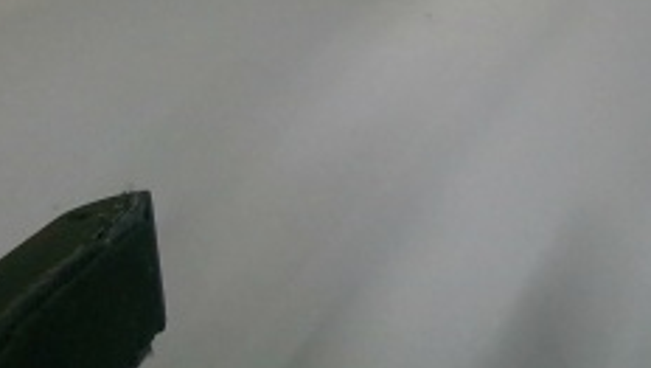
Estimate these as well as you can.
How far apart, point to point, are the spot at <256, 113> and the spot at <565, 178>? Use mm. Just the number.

87

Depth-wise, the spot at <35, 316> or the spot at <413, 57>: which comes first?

spot at <35, 316>

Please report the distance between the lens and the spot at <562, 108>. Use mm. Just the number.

174

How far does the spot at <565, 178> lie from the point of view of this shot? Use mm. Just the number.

162

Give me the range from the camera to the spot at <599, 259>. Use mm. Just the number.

149

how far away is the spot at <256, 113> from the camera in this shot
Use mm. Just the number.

172

